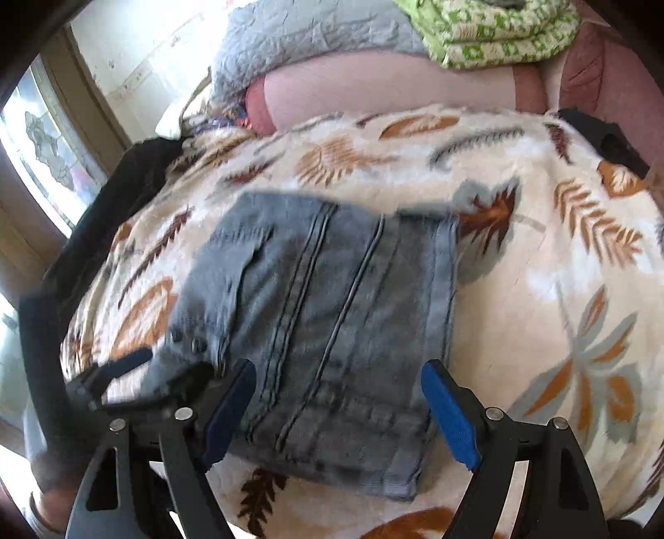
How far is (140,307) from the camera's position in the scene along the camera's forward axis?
0.909 feet

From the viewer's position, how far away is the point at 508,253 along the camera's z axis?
18.0 cm

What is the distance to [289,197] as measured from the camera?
0.725ft

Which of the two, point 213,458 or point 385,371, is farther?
point 385,371

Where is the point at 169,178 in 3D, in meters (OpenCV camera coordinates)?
(-0.490, -0.333, 0.578)

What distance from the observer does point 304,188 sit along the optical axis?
0.319 meters

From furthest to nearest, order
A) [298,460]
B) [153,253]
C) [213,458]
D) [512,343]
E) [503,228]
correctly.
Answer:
[153,253], [503,228], [512,343], [298,460], [213,458]

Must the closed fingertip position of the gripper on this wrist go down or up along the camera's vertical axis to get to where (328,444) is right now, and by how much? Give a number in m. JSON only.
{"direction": "down", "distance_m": 0.041}

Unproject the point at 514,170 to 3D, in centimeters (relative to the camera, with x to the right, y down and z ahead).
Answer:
(21.3, -14.5, 22.5)

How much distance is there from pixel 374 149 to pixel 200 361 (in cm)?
35.3

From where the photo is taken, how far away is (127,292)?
1.023ft

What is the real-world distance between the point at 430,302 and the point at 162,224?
489 mm

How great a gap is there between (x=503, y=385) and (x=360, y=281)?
0.118 metres

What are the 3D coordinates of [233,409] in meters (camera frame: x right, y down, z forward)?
(-0.038, 0.043, 0.082)

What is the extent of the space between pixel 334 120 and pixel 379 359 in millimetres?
531

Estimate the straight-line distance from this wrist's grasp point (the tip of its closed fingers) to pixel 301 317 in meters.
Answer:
0.041

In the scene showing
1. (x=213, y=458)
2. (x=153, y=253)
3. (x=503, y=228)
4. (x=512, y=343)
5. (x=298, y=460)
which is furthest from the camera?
(x=153, y=253)

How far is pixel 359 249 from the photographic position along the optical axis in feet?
0.577

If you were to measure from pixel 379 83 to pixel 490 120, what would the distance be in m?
0.259

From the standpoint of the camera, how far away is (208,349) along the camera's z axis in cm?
16.2

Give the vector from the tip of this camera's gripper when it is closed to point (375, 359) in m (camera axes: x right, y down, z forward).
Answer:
(0.021, 0.001, 0.008)

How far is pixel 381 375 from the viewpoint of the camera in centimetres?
13.2

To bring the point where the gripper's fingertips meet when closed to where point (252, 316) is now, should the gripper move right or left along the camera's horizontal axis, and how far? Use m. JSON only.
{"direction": "left", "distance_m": 0.055}

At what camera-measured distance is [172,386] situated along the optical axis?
0.127m

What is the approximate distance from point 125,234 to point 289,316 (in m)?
0.559

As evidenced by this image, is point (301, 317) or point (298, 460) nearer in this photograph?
point (298, 460)

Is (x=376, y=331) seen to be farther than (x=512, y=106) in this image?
No
